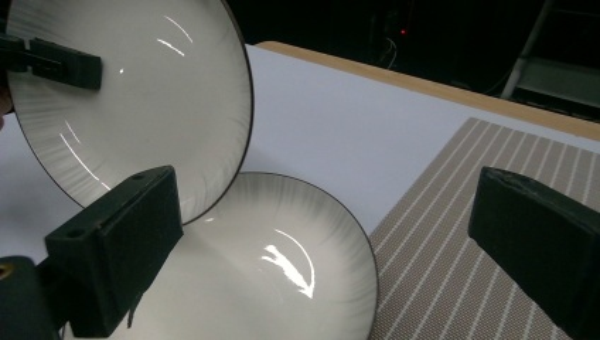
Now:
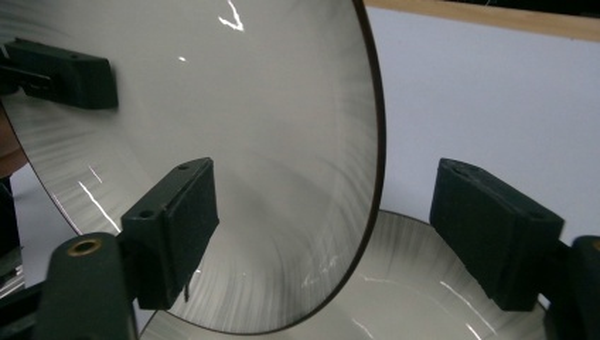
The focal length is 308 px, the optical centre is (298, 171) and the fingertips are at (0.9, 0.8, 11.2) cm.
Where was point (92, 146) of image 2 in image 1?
[73, 120]
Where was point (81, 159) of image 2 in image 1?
[58, 126]
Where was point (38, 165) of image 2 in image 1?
[26, 126]
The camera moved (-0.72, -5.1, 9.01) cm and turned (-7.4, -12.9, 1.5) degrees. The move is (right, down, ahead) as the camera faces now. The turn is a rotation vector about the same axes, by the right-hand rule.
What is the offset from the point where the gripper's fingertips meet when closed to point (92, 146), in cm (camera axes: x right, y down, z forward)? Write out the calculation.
Match in image 1: (73, 120)
Lens distortion: small
With the camera's turn undone = (73, 120) rotated by (7.4, 12.9, -1.5) degrees = (160, 91)
Shift in x = 160 − 92 = 68 px
Pixels from centre = 160 − 298 = -138 px
Depth = (focal length × move right − pixels from centre × move ahead) ÷ shift = (308 × (-0.72) − (-138) × 9.01) ÷ 68 = (-221.76 − (-1243.38)) ÷ 68 = 1021.62 ÷ 68 = 15.0 cm
Right of the camera = (x − centre x) × depth ÷ focal length = (92 − 298) × 15.0 ÷ 308 = -10.0 cm
Down from the camera = (y − centre y) × depth ÷ focal length = (146 − 171) × 15.0 ÷ 308 = -1.2 cm
Offset = (right, down, depth) − fingertips = (-10.0, -1.2, 15.0) − (0.9, 0.8, 11.2) = (-10.9, -2.0, 3.8) cm
Between the fingers? no
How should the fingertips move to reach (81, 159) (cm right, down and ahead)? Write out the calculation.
Match in image 1: (58, 126)
Lens distortion: small
With the camera's turn undone = (58, 126) rotated by (7.4, 12.9, -1.5) degrees = (149, 98)
Shift in x = 149 − 81 = 68 px
Pixels from centre = 149 − 298 = -149 px
Depth = (focal length × move right − pixels from centre × move ahead) ÷ shift = (308 × (-0.72) − (-149) × 9.01) ÷ 68 = (-221.76 − (-1342.49)) ÷ 68 = 1120.73 ÷ 68 = 16.5 cm
Right of the camera ≈ -11.8 cm
Down from the camera ≈ -0.6 cm
Offset = (right, down, depth) − fingertips = (-11.8, -0.6, 16.5) − (0.9, 0.8, 11.2) = (-12.7, -1.4, 5.3) cm
Between the fingers? no
